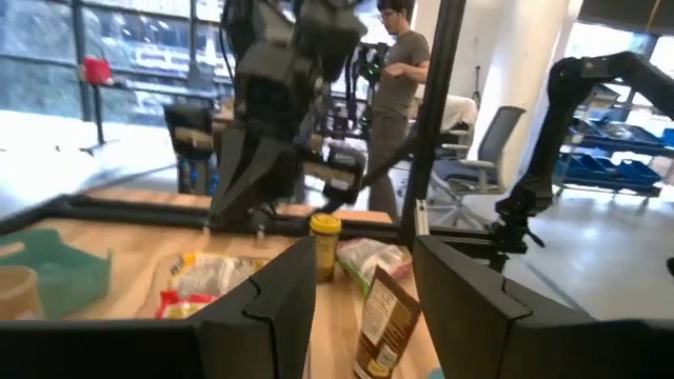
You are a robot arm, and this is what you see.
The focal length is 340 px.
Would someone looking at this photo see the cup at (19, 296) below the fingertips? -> Yes
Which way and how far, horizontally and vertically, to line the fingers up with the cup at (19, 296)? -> 298mm left / 136mm down
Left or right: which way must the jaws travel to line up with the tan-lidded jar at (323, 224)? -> Left
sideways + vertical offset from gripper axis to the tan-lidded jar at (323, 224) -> 36mm left / 175mm down
